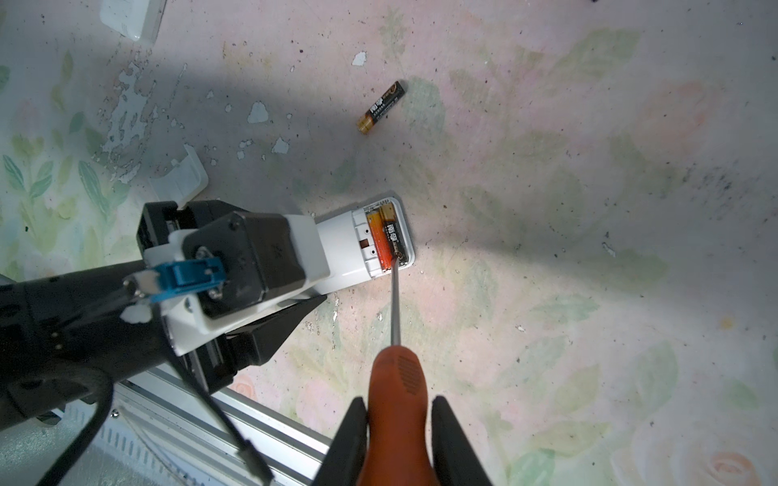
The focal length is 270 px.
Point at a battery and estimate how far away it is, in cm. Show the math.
Position in the image: (395, 92)
Edges: (359, 129), (401, 86)
Apparent span = √((401 − 359)² + (129 − 86)²) = 60 px
Actual span ≈ 4.3 cm
Distance from the camera = focal length × actual span ÷ apparent span = 270 × 4.3 ÷ 60 = 19.4 cm
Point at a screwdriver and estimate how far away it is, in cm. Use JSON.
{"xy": [395, 459], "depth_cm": 6.9}
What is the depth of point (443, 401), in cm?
9.0
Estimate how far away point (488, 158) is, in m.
0.20
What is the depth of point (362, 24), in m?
0.22
